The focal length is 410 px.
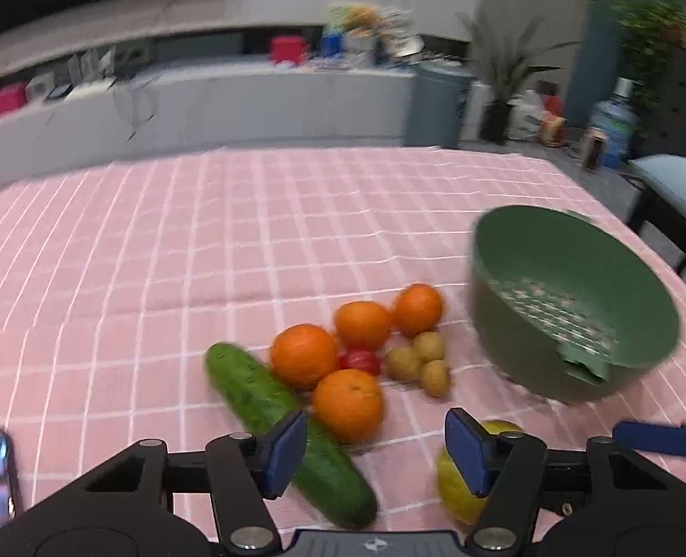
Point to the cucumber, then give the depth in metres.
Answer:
(328,474), 0.200 metres

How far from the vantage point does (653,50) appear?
1.673 m

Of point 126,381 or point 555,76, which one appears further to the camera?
point 555,76

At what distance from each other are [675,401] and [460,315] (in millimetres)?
231

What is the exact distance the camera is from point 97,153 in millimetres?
1445

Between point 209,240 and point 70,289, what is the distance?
5.94 inches

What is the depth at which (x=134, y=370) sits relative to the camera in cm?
27.4

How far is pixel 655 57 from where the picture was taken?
66.79 inches

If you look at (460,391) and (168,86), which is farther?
(168,86)

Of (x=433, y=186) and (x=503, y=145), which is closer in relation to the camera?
(x=433, y=186)

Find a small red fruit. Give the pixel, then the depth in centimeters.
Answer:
[359, 361], 27.3 centimeters

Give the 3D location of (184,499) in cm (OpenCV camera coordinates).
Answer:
(-9.6, 12.7, 20.5)

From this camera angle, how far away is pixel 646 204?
2.155 feet

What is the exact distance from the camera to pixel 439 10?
1.660 meters

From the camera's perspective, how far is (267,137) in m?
1.652

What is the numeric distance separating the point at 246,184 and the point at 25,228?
0.303m

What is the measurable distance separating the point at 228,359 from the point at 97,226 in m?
0.294

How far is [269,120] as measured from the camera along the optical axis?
161.0cm

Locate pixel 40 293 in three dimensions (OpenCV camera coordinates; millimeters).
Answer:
(-298, 5, 326)
